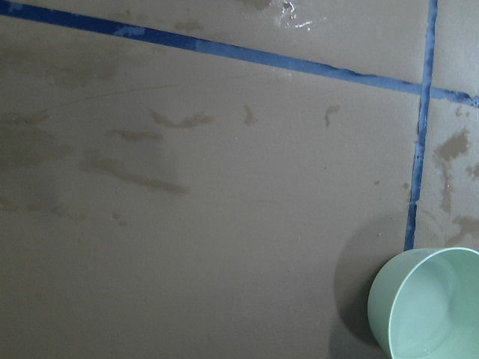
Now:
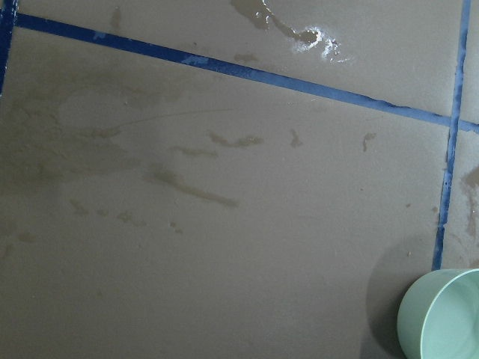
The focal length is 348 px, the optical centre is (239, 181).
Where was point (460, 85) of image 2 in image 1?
[432, 48]
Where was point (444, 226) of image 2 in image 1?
[416, 203]
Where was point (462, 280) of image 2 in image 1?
[435, 260]
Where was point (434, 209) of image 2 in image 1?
[405, 185]
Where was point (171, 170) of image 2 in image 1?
[110, 157]
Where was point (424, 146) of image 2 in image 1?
[393, 118]
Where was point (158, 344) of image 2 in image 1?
[107, 344]
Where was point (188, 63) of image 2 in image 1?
[122, 34]
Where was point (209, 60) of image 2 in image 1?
[146, 30]
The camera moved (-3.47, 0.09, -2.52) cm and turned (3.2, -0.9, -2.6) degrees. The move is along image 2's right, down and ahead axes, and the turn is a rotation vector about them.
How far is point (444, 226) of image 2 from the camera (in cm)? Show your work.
In image 1: (416, 203)
Lens distortion: small
With the camera's turn undone = (416, 203) rotated by (-3.2, 0.9, 2.6) degrees = (422, 231)
Parallax in x = 422 − 444 = -22 px
Pixels from centre = 422 − 239 = 183 px
Depth = (focal length × move right − pixels from centre × move ahead) ÷ parallax = (348 × (-3.47) − 183 × (-2.52)) ÷ (-22) = (-1207.56 − (-461.16)) ÷ (-22) = -746.4 ÷ (-22) = 33.9 cm
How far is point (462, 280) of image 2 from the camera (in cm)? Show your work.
In image 1: (435, 260)
Lens distortion: small
With the camera's turn undone = (435, 260) rotated by (-3.2, 0.9, 2.6) degrees = (441, 291)
Parallax in x = 441 − 462 = -21 px
Pixels from centre = 441 − 239 = 202 px
Depth = (focal length × move right − pixels from centre × move ahead) ÷ parallax = (348 × (-3.47) − 202 × (-2.52)) ÷ (-21) = (-1207.56 − (-509.04)) ÷ (-21) = -698.52 ÷ (-21) = 33.3 cm
